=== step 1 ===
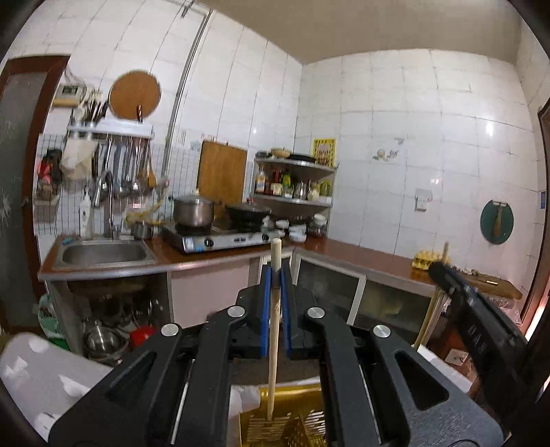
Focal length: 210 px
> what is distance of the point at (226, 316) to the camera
The camera is separated from the point at (226, 316) by 8 centimeters.
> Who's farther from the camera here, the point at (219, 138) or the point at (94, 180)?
Measured from the camera, the farther of the point at (219, 138) and the point at (94, 180) is the point at (219, 138).
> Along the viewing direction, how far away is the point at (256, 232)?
In camera coordinates, the point at (256, 232) has a depth of 137 centimeters.
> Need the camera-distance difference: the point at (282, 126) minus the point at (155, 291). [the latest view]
The depth gap between the point at (155, 291) and the farther point at (282, 126) is 112 centimeters.
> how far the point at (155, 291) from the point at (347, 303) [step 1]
The distance separating the point at (155, 291) and the point at (347, 303) is roughly 115 centimeters.
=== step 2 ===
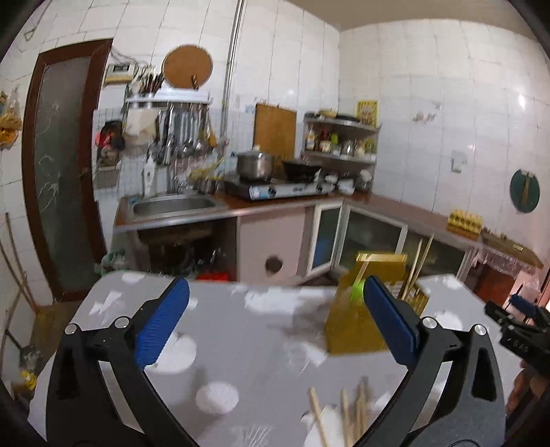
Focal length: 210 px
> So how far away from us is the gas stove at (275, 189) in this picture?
The gas stove at (275, 189) sits 126 centimeters from the camera.
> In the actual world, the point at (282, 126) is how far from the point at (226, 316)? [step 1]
The distance from the point at (282, 126) to the point at (226, 316) is 221 centimeters.
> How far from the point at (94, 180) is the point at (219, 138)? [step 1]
distance from the point at (219, 138) to the point at (94, 180) is roughly 100 centimeters
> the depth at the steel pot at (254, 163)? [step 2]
The camera sees the steel pot at (254, 163) at a depth of 127 centimeters.
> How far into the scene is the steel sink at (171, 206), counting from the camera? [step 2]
The distance between the lens and the steel sink at (171, 206) is 104 centimeters.
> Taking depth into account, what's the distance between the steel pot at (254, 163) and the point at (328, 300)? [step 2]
Taking depth into account, the steel pot at (254, 163) and the point at (328, 300) are 101 centimeters apart.
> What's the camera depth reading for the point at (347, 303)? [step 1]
The point at (347, 303) has a depth from the camera of 126 centimeters.
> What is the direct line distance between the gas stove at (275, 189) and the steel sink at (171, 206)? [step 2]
The straight-line distance between the gas stove at (275, 189) and the steel sink at (171, 206) is 60 centimeters.
